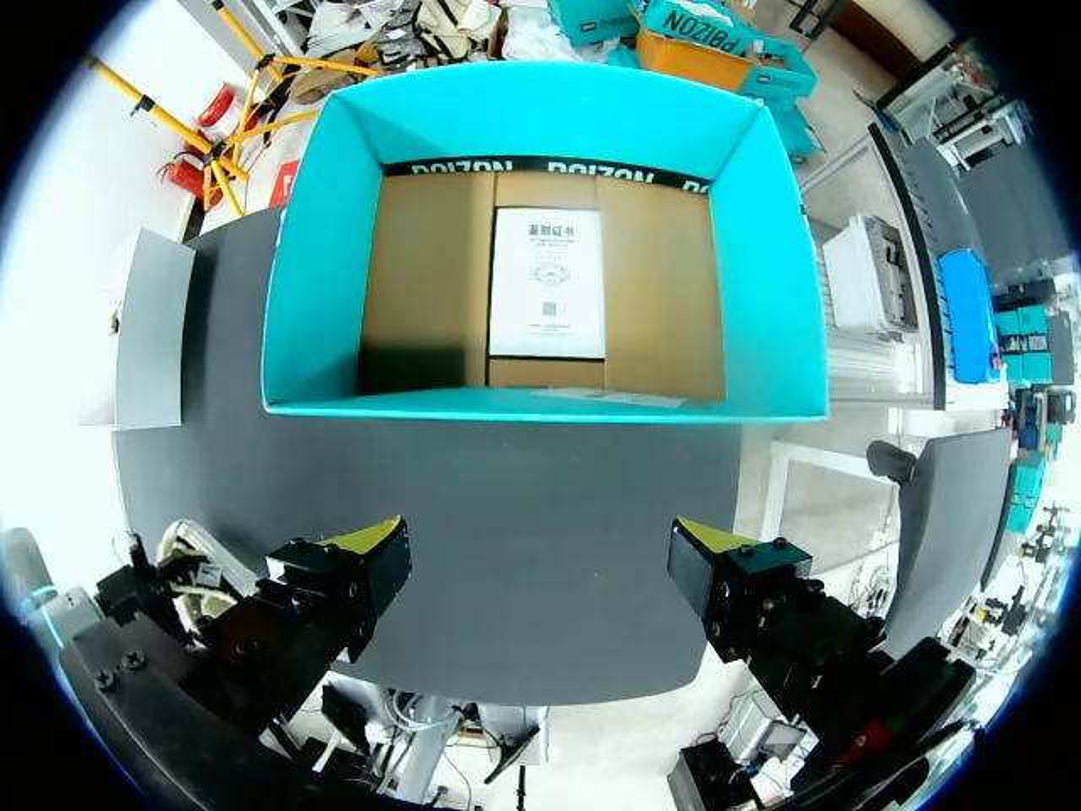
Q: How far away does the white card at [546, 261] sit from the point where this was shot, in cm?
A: 34.6 cm
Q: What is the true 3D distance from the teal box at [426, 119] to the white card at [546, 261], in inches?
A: 7.7 in
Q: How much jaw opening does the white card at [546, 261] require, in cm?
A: 11.1 cm
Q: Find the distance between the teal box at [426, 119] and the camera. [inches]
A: 9.7 in
